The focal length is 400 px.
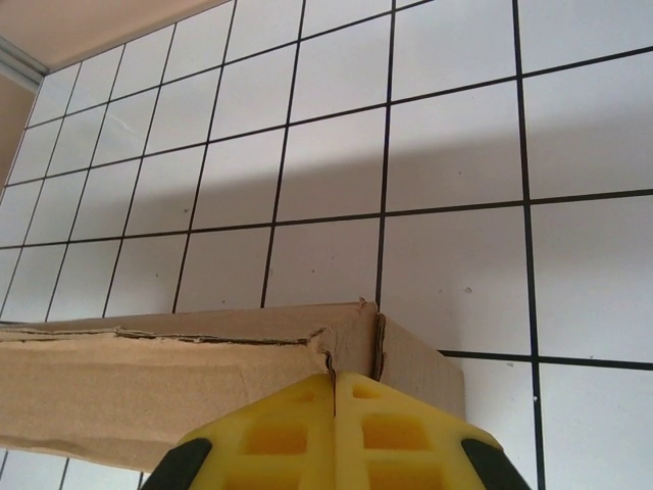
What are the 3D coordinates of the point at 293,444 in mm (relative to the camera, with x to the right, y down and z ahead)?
(-6, 35, 71)

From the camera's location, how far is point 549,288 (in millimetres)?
244

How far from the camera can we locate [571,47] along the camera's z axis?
0.282m

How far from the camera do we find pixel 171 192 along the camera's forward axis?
0.428 meters

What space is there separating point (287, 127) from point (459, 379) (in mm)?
266

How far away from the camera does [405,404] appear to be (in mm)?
74

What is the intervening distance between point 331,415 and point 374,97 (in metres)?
0.321

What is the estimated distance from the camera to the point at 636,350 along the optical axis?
0.216 metres

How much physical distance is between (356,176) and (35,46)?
0.651m

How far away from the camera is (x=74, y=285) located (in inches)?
17.94

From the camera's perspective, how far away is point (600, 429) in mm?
212

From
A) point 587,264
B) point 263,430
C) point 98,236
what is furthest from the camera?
point 98,236

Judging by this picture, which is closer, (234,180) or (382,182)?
(382,182)

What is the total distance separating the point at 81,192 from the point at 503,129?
1.607 feet

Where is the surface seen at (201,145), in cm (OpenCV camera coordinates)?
(-13.3, -11.1, 42.9)

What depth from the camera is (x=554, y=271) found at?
0.805 ft

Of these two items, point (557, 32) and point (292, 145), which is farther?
point (292, 145)

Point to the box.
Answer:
(153,383)
